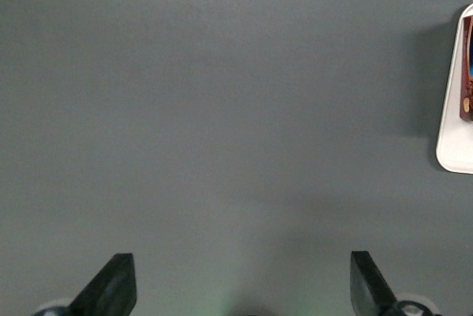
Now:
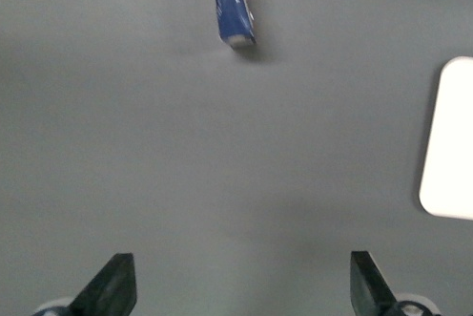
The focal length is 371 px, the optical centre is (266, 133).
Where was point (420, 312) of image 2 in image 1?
on the gripper
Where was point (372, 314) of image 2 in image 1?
on the gripper
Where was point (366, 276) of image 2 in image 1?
on the gripper
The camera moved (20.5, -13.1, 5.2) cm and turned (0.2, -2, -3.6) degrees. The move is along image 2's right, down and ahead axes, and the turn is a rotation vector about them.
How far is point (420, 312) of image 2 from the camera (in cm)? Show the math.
Same point in image 1: it moves with the camera, so can't triangulate
Estimated depth ≈ 10.3 cm
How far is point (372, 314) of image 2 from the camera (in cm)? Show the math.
Same point in image 1: it moves with the camera, so can't triangulate
Estimated depth ≈ 11.5 cm
